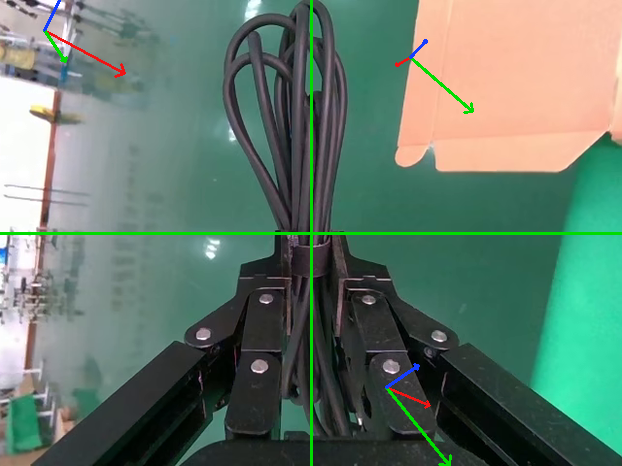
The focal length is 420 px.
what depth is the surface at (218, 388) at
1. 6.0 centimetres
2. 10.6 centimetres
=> 2
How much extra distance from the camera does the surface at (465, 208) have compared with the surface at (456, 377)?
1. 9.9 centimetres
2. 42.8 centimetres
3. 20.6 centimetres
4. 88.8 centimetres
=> 2
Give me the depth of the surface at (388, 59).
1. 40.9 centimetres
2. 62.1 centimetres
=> 2
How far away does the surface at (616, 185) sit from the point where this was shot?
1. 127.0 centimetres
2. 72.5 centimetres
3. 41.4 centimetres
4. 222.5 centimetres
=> 3
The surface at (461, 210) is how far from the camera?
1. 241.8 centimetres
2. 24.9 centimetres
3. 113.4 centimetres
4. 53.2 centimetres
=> 4
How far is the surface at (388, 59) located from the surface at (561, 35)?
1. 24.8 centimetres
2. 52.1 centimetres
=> 1
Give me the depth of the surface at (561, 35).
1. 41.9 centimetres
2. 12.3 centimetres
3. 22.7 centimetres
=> 1
